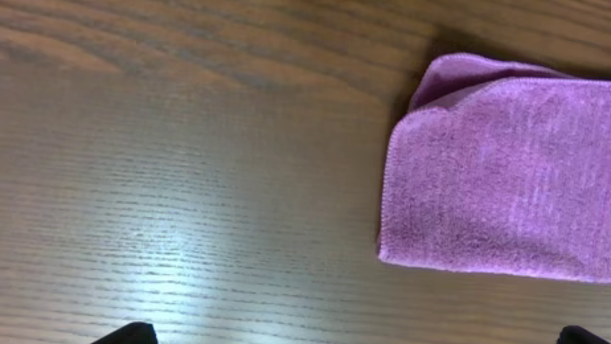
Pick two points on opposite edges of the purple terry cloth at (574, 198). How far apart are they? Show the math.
True span: about 15.0 cm
Edge pixels: (566, 278), (588, 80)
Span in the image = sqrt((588 - 566)^2 + (278 - 80)^2) = 199 px
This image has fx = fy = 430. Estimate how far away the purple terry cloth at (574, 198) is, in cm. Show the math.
Depth = focal length * true span / span in the image = 430 * 15.0 / 199 = 32.4 cm
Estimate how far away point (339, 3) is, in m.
0.26
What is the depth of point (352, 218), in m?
0.30
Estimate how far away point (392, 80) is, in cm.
28.0
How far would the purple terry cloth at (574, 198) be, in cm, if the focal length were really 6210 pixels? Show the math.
Depth = focal length * true span / span in the image = 6210 * 15.0 / 199 = 468.1 cm
